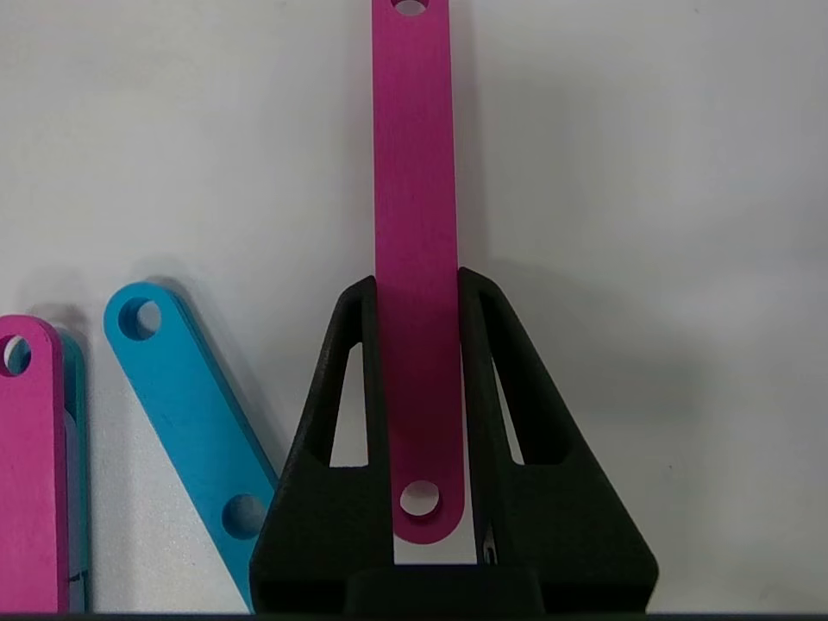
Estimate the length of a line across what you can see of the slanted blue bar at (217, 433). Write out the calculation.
Actual span ≈ 1.9 cm
Endpoints: (169, 458), (246, 418)
Span in the image = √((246 − 169)² + (458 − 418)²) = 87 px
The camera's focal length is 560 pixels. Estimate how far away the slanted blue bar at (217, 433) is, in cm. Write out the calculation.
Distance from the camera = focal length × actual span ÷ span in the image = 560 × 1.9 ÷ 87 = 12.2 cm
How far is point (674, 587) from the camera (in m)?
0.12
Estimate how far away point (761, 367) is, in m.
0.12
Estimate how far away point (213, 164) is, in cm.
13.8
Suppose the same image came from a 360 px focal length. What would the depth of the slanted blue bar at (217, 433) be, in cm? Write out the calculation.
Distance from the camera = focal length × actual span ÷ span in the image = 360 × 1.9 ÷ 87 = 7.9 cm
